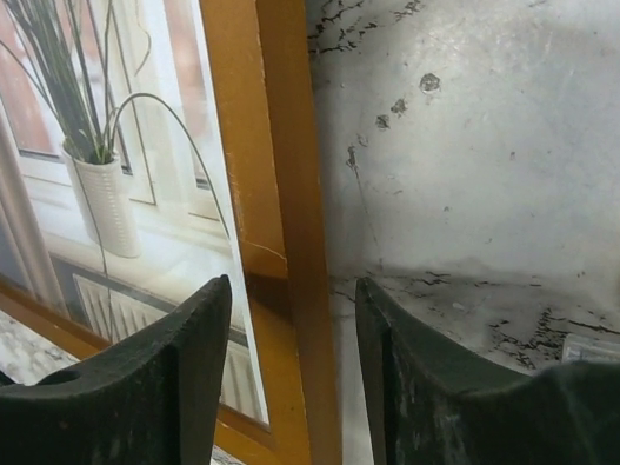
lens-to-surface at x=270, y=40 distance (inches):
4.6
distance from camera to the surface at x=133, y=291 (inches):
8.8
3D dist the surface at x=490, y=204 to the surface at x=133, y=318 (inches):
7.2
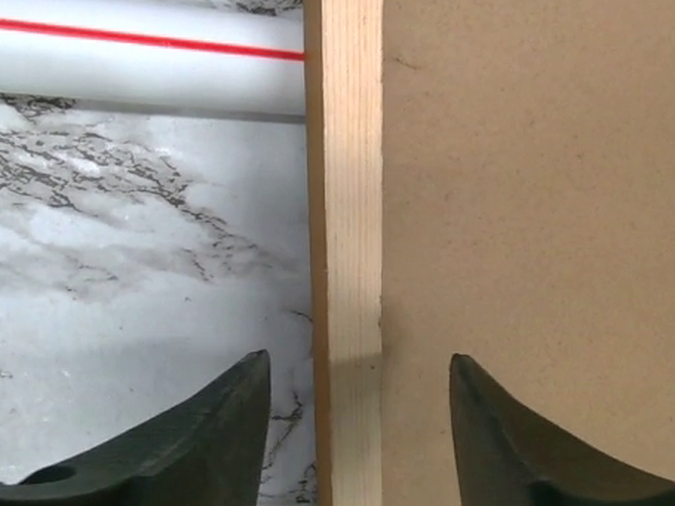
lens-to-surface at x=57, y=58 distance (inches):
5.7
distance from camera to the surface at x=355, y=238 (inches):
5.7
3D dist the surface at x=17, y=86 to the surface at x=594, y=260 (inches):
6.5
